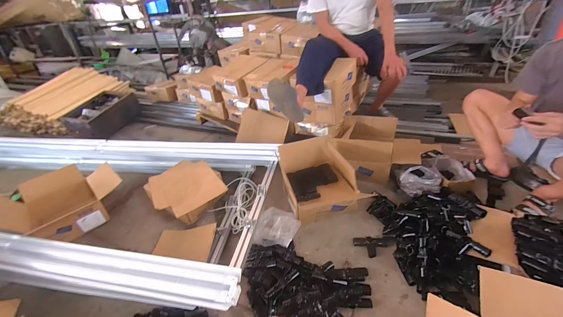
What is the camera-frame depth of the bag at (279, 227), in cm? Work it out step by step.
Edges: (256, 223), (295, 235)
Physical size across the line of sight ≈ 17.3 cm
Size in the image = √((295 - 256)² + (235 - 223)²) = 41 px
Focal length ≈ 240 px
Depth = focal length · physical size / size in the image = 240 · 17.3 / 41 = 101.3 cm
